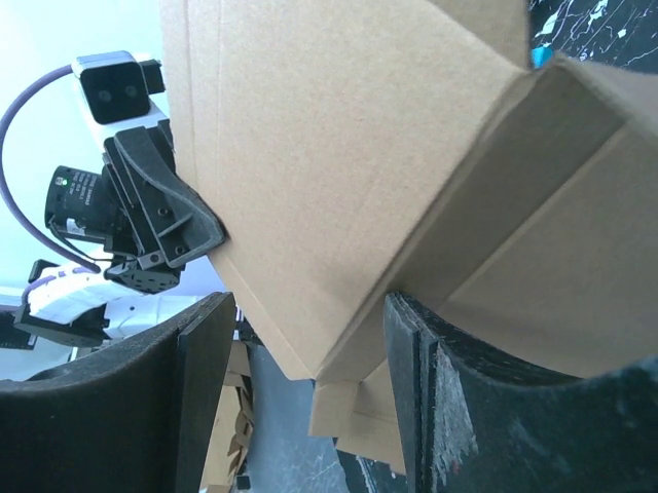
**Is the camera more than 4.7 cm away from the point at (443, 86)?**
Yes

**How far is the point at (474, 311) from where the picture was taken?**
Approx. 14.8 cm

**Find the real distance, not the image one, between the point at (327, 81) and the point at (182, 386).**
Approx. 9.1 cm

**How far is the point at (327, 81) from where the picture was taken?**
Approx. 11.6 cm

**Measure how far the point at (133, 158) and the point at (451, 394) are from each other.**
Approx. 25.8 cm

**distance from the point at (400, 165) to the point at (474, 311)?**
Approx. 6.9 cm

**Ranking the point at (182, 386) and the point at (133, 158) by distance from the camera, which comes out farther?**
The point at (133, 158)

